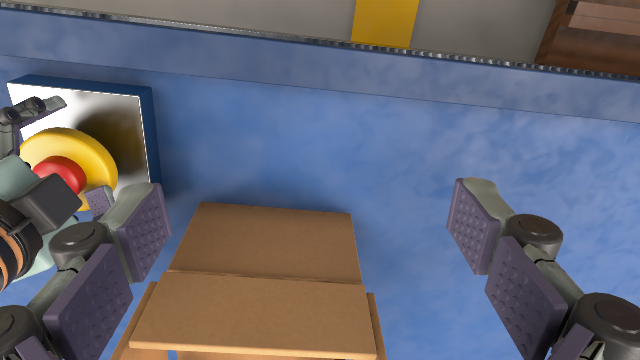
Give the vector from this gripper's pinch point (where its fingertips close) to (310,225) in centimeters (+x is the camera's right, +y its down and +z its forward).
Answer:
(-0.8, 4.8, 32.0)

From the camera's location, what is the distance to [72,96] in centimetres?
37.4

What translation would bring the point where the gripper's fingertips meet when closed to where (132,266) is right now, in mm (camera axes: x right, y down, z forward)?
(-55, 18, -24)

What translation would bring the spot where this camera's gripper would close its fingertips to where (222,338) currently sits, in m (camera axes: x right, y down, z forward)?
(-0.076, 0.120, 0.161)

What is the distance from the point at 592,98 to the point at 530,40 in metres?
1.02

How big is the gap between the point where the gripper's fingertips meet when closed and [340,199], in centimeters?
34.6

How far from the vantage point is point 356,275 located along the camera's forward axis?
39.1 centimetres

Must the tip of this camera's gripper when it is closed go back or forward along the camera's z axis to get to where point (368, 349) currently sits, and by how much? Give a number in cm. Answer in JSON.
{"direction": "forward", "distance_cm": 16.8}

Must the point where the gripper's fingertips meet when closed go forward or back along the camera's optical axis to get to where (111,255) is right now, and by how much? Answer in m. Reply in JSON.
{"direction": "back", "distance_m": 0.038}

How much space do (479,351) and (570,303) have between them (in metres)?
0.66

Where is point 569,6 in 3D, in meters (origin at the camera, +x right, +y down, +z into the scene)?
(0.722, -0.502, 1.065)

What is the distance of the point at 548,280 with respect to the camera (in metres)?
0.09

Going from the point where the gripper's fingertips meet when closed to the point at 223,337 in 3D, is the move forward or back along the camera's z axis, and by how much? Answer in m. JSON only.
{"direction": "forward", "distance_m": 0.162}

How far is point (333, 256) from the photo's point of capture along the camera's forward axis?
0.41 m

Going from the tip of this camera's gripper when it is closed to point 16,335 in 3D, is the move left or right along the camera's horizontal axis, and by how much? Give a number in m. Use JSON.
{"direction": "left", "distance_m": 0.058}

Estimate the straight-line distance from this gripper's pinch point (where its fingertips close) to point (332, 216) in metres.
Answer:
0.34

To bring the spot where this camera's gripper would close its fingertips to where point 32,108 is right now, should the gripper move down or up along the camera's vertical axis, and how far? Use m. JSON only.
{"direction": "up", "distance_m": 0.072}

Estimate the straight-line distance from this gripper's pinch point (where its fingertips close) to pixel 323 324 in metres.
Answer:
0.22

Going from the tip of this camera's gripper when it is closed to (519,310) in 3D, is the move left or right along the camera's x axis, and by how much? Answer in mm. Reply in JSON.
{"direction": "right", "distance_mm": 56}

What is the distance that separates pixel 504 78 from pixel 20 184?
44.9 cm
